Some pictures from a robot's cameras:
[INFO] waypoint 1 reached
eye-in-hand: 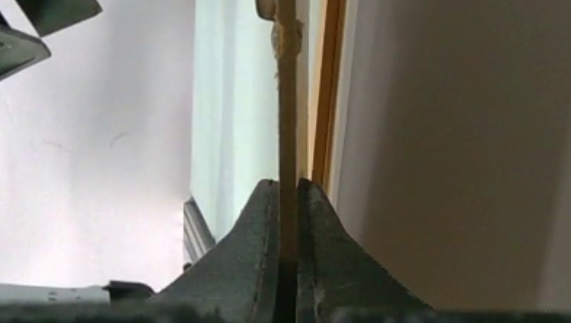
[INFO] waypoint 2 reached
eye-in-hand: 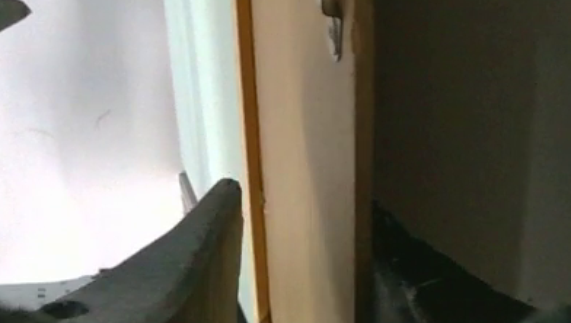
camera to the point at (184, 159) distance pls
Approx. 100.9 cm

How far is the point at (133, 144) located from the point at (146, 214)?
Approx. 13.2 cm

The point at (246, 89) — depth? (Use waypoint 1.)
Approx. 68.2 cm

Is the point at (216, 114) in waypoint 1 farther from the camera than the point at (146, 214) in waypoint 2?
No

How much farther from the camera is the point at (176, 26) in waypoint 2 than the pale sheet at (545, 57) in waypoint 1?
58.6 cm

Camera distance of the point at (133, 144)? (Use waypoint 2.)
Approx. 104.9 cm

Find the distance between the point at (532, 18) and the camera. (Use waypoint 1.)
Approx. 24.3 cm

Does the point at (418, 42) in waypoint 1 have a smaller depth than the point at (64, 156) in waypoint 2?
Yes

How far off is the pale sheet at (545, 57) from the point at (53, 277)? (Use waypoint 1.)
Approx. 100.5 cm

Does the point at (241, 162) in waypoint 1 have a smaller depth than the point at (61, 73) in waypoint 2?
Yes

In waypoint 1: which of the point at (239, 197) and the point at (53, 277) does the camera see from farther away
The point at (53, 277)

